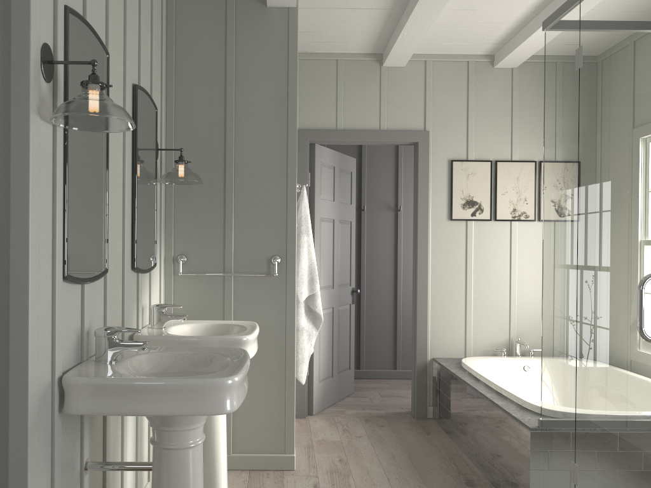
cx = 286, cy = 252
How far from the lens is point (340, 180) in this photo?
474 centimetres

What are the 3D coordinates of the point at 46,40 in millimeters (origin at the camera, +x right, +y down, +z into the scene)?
(-681, -603, 1595)

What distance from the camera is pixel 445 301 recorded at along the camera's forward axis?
14.1 feet

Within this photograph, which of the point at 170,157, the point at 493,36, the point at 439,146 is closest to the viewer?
the point at 170,157

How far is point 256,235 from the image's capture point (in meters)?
3.26

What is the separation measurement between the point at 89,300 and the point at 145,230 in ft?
2.57

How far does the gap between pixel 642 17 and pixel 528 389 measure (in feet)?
9.14

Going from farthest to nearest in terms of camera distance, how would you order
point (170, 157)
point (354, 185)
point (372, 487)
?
1. point (354, 185)
2. point (170, 157)
3. point (372, 487)

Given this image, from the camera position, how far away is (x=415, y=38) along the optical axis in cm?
371

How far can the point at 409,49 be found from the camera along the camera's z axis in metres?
3.92

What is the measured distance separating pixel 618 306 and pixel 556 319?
47cm

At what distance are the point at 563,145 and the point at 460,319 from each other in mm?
2110

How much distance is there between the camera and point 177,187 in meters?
3.26

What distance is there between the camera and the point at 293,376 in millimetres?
3262

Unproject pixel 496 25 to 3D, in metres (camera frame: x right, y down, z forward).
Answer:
(1.39, -1.51, 3.72)

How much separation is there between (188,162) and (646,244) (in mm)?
2298

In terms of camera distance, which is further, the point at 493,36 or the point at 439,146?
the point at 439,146

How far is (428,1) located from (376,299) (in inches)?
122

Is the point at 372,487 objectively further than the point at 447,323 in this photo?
No

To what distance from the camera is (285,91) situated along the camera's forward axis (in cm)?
326

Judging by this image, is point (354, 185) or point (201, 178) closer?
point (201, 178)

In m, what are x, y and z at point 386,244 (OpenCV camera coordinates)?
(1.00, -0.08, 5.60)

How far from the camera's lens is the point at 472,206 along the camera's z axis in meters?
4.28
